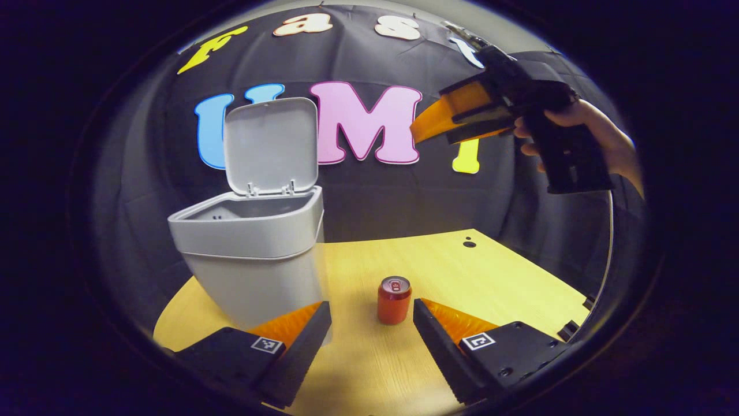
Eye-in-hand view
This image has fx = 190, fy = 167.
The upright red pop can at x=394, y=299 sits 28.6 centimeters from the camera.
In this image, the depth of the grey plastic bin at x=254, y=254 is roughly 14.4 centimeters.
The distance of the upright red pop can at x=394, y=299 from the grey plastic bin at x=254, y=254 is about 24.1 centimeters.
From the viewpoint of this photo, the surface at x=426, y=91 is 47.3 centimeters away.
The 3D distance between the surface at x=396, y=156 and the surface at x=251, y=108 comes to 45.7 centimeters.
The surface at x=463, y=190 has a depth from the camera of 69.5 centimeters.
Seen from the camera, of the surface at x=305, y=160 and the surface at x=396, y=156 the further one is the surface at x=396, y=156.
